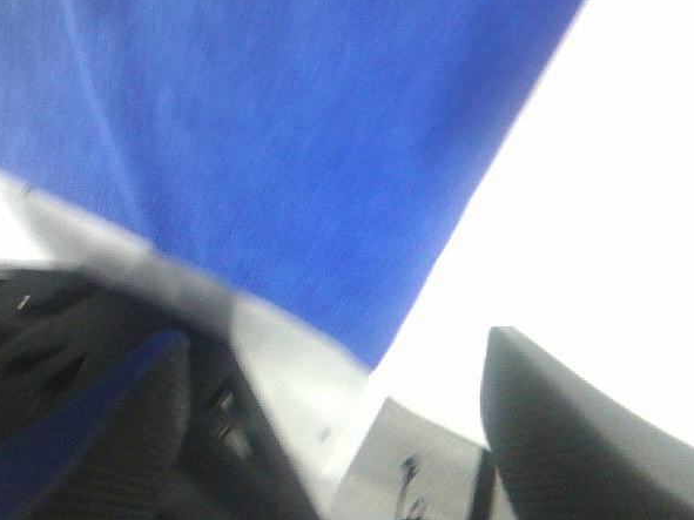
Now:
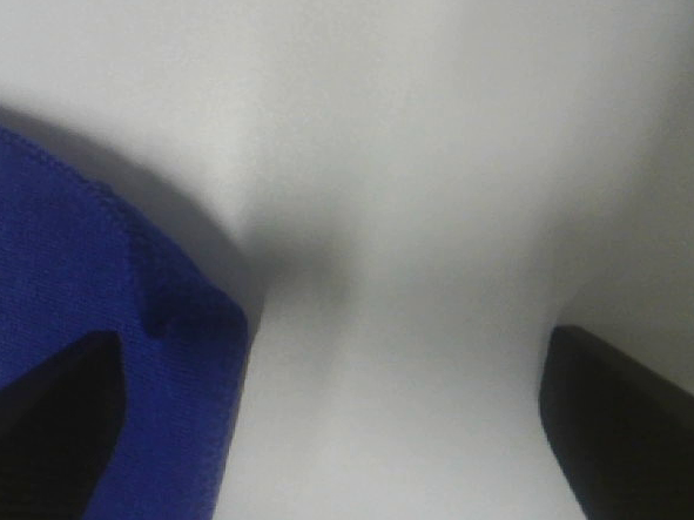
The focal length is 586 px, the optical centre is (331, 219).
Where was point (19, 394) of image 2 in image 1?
on the gripper
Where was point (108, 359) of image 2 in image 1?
on the gripper
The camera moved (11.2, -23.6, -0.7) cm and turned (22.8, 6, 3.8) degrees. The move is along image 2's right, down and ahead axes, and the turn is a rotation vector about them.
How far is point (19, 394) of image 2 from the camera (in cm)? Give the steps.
Same point in image 1: it moves with the camera, so can't triangulate
Depth by eye ≈ 8.9 cm
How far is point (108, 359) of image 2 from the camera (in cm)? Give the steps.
Same point in image 1: it moves with the camera, so can't triangulate
Depth by eye ≈ 11.2 cm
